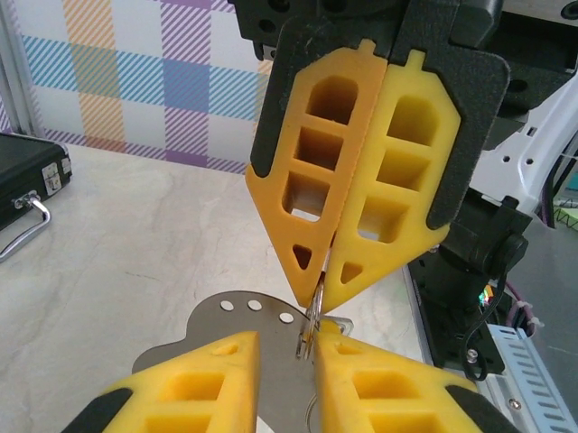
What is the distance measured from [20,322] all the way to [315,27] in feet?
1.25

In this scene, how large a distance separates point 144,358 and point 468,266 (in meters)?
0.33

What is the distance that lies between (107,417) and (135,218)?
46.7 centimetres

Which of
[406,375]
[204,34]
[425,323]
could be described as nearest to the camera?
[406,375]

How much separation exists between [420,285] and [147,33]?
0.60 m

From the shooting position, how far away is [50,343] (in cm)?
31.4

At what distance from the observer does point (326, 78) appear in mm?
80

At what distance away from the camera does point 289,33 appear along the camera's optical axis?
8.1 centimetres

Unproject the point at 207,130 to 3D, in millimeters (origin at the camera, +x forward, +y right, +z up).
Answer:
(696, -150, 172)

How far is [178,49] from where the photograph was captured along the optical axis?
0.62m

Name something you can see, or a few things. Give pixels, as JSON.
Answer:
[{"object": "ring", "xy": [313, 327]}, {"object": "flat grey metal plate", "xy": [237, 317]}]

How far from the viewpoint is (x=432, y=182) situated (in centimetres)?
8.1

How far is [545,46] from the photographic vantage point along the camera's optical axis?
0.10 meters

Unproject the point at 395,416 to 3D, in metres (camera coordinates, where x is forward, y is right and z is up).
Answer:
(0.060, 0.019, -0.034)

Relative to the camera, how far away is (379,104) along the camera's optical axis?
0.262ft

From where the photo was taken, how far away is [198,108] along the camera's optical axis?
67.6 cm

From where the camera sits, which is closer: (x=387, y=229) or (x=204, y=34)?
(x=387, y=229)
